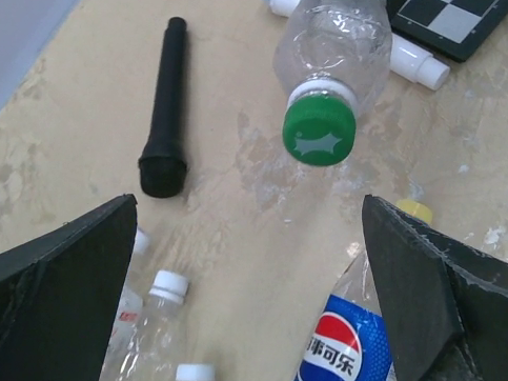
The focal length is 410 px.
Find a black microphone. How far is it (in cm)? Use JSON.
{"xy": [162, 162], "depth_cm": 40.0}
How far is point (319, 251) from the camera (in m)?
0.361
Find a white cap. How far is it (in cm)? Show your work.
Pixel: (171, 285)
Opposite edges: (153, 281), (186, 291)
Size in the image = sqrt((186 - 153)**2 + (291 - 281)**2) = 34 px
True size ~ 3.0 cm
Depth = focal length * true size / size in the image = 410 * 3.0 / 34 = 36.2 cm
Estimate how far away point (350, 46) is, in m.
0.186
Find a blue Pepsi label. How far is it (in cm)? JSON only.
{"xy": [346, 354], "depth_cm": 27.4}
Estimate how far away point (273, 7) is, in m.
0.469
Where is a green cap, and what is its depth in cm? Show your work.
Pixel: (319, 127)
Opposite edges: (284, 121), (353, 139)
Size in the image = sqrt((353 - 284)**2 + (139 - 121)**2) = 71 px
True size ~ 2.8 cm
Depth = focal length * true size / size in the image = 410 * 2.8 / 71 = 16.2 cm
